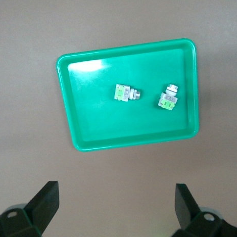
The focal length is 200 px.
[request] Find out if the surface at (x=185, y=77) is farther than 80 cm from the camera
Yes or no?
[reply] No
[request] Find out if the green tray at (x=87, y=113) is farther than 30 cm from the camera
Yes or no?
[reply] Yes
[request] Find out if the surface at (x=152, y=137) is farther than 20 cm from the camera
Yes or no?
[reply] Yes
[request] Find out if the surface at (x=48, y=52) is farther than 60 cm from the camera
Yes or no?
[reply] No
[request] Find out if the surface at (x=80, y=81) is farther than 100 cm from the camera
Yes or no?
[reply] No
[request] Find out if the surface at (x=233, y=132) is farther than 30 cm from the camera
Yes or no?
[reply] Yes
